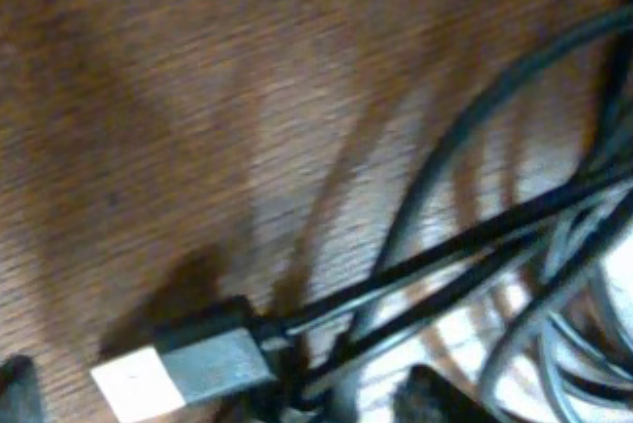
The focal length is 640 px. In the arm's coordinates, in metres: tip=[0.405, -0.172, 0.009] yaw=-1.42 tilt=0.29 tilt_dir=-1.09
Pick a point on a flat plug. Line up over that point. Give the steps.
Flat plug: pixel (174, 377)
Spot straight below the gripper: (214, 362)
Gap right in the picture ≈ -0.006 m
Gap up in the picture ≈ -0.004 m
Picture right, in the arm's axes = (cos(yaw), sin(yaw)) = (cos(-1.42), sin(-1.42)) = (0.150, -0.989)
Picture up, in the arm's axes = (-sin(yaw), cos(yaw)) = (0.989, 0.150)
Move = gap right * picture right + gap up * picture up = -0.006 * (0.150, -0.989) + (-0.004) * (0.989, 0.150) = (-0.005, 0.005) m
Goal = tip + move = (0.405, -0.172) + (-0.005, 0.005) = (0.400, -0.167) m
Distance to move = sqrt((-0.005)^2 + 0.005^2) = 0.007 m
Lined up already (within 0.02 m)? 0.007 < 0.02, so yes
